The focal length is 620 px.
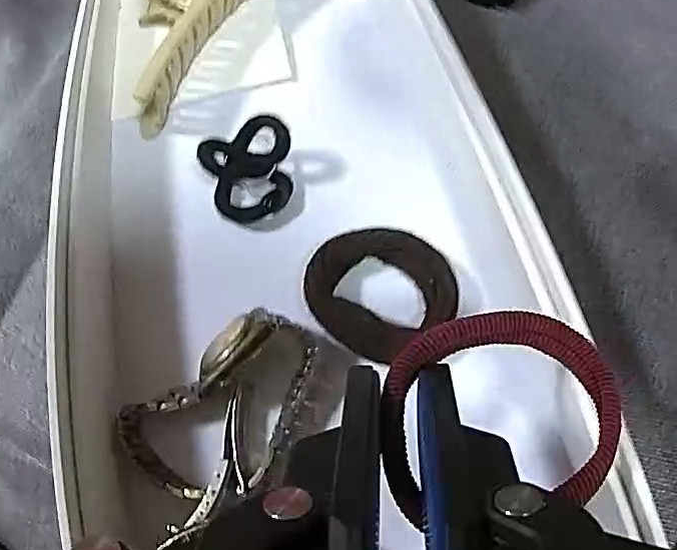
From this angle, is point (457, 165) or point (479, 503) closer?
point (479, 503)

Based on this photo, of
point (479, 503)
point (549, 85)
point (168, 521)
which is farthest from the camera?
point (549, 85)

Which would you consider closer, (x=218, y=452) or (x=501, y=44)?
(x=218, y=452)

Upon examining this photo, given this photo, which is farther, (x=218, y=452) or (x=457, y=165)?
(x=457, y=165)

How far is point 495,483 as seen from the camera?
0.278 feet

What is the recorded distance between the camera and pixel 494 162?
0.568 ft

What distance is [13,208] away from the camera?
216 mm

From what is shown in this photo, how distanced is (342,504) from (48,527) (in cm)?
14.3

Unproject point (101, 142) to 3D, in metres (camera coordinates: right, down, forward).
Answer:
(-0.092, -0.049, 0.221)

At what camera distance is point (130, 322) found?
19.7 centimetres

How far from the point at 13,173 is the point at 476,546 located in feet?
0.74

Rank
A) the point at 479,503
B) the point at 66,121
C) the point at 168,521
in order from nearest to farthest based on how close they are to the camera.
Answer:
the point at 479,503 → the point at 168,521 → the point at 66,121

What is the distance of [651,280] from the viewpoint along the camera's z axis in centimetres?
19.1

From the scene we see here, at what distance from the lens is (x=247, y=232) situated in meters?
0.21

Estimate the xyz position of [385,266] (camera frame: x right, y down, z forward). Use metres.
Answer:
(0.015, -0.002, 0.196)

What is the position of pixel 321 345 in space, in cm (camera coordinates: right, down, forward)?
(-0.5, 2.1, 18.3)

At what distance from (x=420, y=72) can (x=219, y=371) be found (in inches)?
5.15

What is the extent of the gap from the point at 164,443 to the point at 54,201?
0.266 ft

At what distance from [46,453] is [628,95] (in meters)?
0.27

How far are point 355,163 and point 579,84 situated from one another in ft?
0.37

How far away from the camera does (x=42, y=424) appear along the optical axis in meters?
0.18

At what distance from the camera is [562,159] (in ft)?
0.72

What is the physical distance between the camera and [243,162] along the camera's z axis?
0.691 ft
